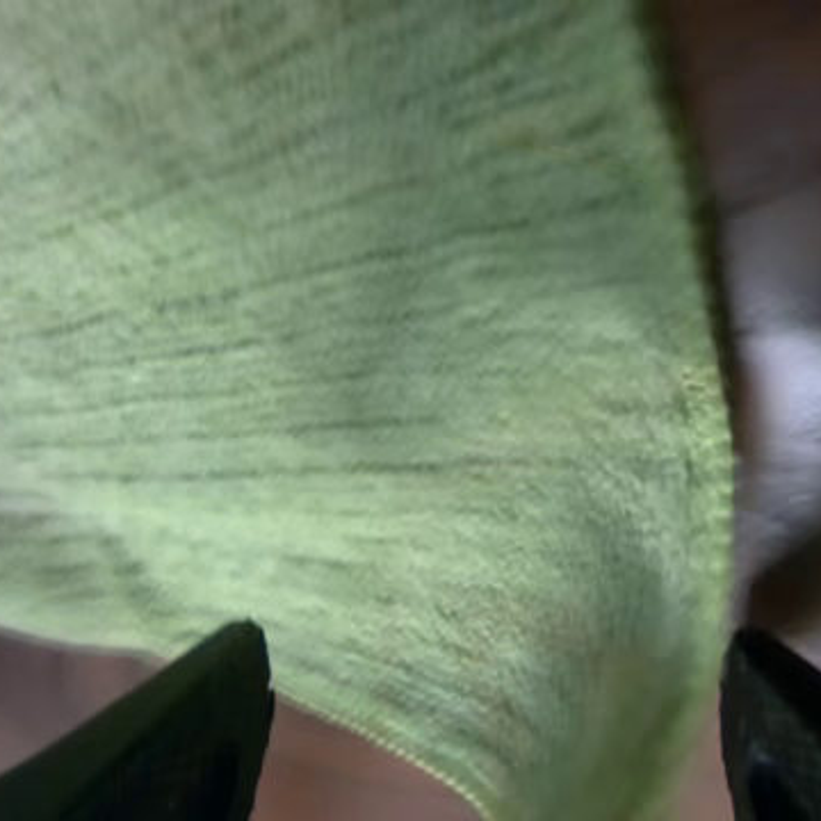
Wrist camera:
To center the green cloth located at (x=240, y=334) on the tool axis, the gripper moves 1.4 in left and 1.4 in up.
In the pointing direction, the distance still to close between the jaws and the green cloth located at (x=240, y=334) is 1.2 in.
